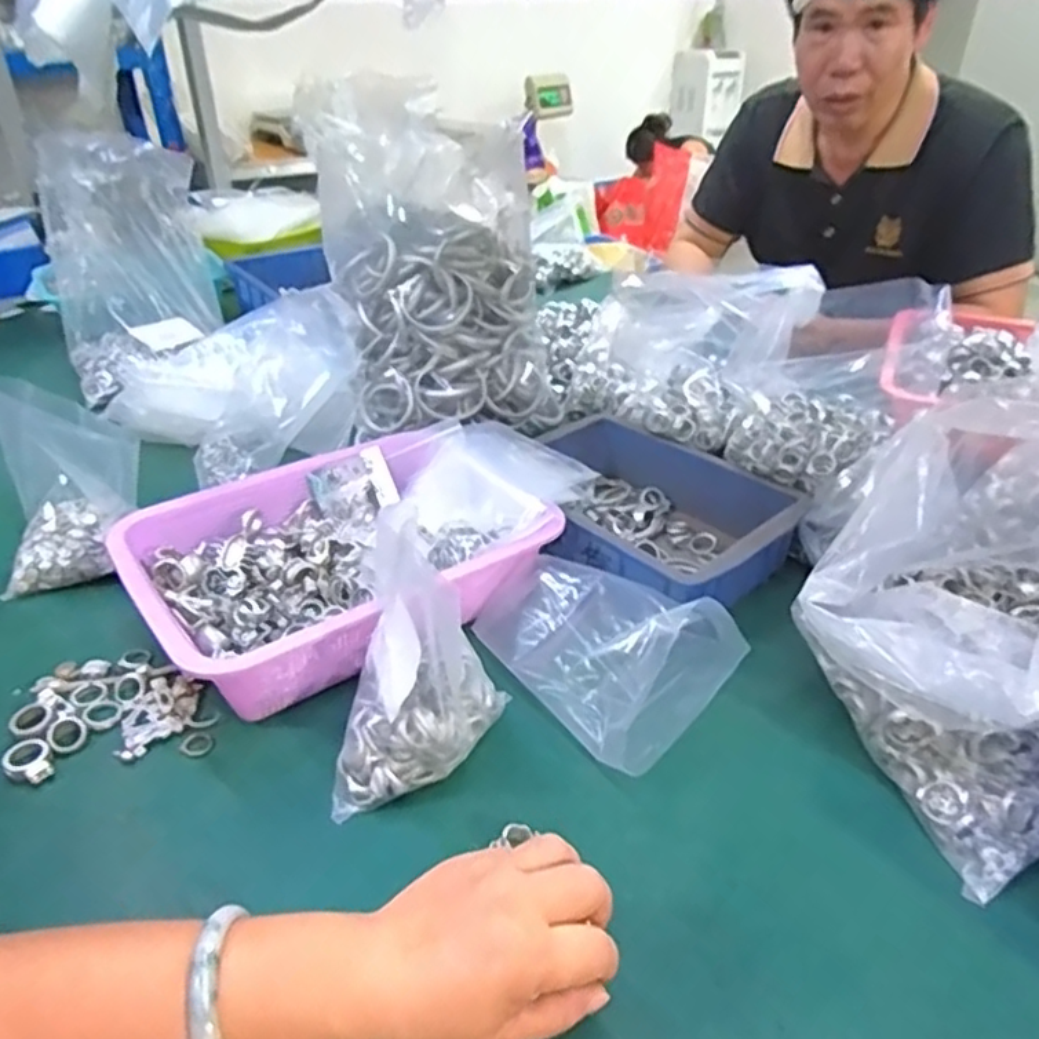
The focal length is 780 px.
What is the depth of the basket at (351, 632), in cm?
62.3
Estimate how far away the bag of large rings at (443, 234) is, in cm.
76.9
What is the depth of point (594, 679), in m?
0.512
